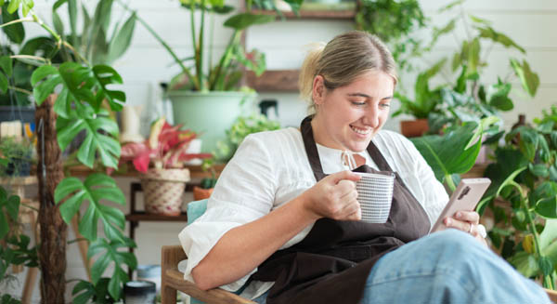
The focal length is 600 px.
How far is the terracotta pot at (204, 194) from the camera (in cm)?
223.6
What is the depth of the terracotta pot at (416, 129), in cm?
263.7
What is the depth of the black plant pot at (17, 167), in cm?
235.7
